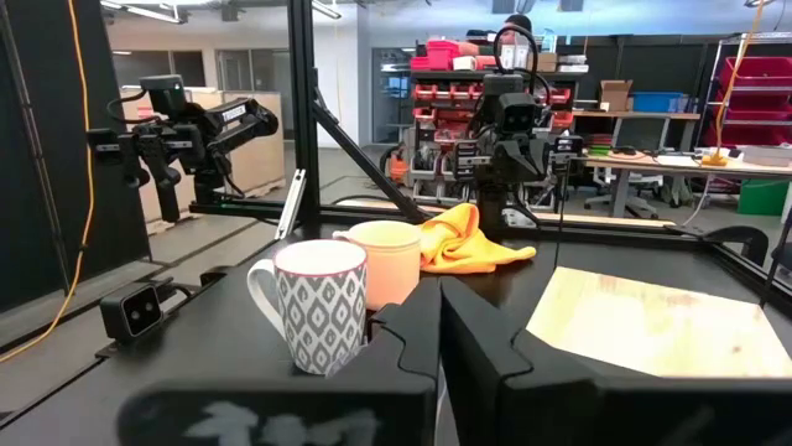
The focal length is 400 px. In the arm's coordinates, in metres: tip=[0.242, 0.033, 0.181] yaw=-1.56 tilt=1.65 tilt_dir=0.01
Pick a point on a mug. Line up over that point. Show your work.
Mug: at (317, 268)
Spot straight below the gripper: below the image
Offset right in the image ≈ -0.078 m
Offset up in the image ≈ 0.217 m
Image right, in the arm's axes = (cos(yaw), sin(yaw)) = (cos(-1.56), sin(-1.56)) = (0.011, -1.000)
Image up, in the arm's axes = (-sin(yaw), cos(yaw)) = (1.000, 0.011)
Move = offset right · image right + offset up · image up = -0.078 · (0.011, -1.000) + 0.217 · (1.000, 0.011) = (0.216, 0.080) m
Target = tip + move = (0.242, 0.033) + (0.216, 0.080) = (0.458, 0.113) m
Length of the move = √(0.216² + 0.080²) = 0.230 m
Already lined up (within 0.02 m)? 0.230 ≥ 0.02, so no
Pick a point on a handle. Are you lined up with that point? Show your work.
Handle: at (265, 266)
Spot straight below the gripper: below the image
Offset right in the image ≈ -0.129 m
Offset up in the image ≈ 0.239 m
Image right, in the arm's axes = (cos(yaw), sin(yaw)) = (cos(-1.56), sin(-1.56)) = (0.011, -1.000)
Image up, in the arm's axes = (-sin(yaw), cos(yaw)) = (1.000, 0.011)
Move = offset right · image right + offset up · image up = -0.129 · (0.011, -1.000) + 0.239 · (1.000, 0.011) = (0.238, 0.132) m
Target = tip + move = (0.242, 0.033) + (0.238, 0.132) = (0.480, 0.165) m
Length of the move = √(0.238² + 0.132²) = 0.272 m
Lined up (within 0.02 m)? 0.272 ≥ 0.02, so no
